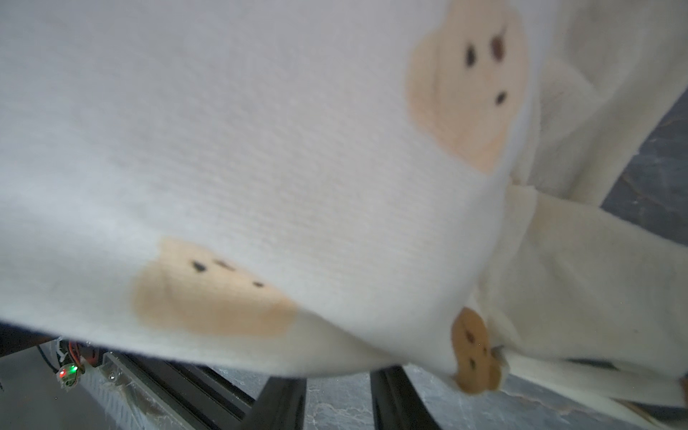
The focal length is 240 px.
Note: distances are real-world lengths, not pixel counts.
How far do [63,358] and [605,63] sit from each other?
58.7 centimetres

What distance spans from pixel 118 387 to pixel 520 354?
16.48 inches

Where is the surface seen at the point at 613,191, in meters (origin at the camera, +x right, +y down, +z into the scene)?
(0.128, -0.010, 0.111)

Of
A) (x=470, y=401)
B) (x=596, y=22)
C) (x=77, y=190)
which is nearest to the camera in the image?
(x=77, y=190)

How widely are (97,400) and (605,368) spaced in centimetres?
51.2

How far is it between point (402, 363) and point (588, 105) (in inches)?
4.92

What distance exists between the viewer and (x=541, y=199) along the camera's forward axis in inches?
4.70

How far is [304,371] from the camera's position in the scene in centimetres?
6.2

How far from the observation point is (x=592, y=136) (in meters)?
0.108

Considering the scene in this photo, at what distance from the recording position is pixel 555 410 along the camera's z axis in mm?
128

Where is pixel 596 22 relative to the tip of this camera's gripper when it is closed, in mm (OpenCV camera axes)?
(104, -123, 2)

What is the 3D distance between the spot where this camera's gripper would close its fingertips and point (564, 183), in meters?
0.128

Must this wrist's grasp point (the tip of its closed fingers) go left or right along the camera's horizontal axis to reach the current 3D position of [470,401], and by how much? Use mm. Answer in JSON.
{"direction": "right", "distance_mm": 79}

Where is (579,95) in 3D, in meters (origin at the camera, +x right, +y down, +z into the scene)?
(0.102, -0.047, 0.101)

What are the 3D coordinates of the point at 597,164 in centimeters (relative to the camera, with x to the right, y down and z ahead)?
(11.7, -2.1, 10.8)

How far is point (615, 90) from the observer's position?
100 millimetres

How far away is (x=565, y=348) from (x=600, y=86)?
4.35 inches

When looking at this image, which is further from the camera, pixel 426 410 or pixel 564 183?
pixel 564 183

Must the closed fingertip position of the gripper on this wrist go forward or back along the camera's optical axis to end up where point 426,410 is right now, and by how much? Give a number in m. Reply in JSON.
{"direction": "back", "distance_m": 0.035}

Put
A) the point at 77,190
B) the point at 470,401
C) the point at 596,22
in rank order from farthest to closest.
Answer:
the point at 470,401, the point at 596,22, the point at 77,190

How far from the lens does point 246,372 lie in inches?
8.56

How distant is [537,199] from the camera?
0.393 feet

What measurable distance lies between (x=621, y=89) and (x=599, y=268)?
7.3cm

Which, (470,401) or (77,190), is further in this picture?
(470,401)

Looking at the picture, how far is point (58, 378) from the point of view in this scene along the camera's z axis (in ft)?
1.192

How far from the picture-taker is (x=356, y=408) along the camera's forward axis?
0.564 feet
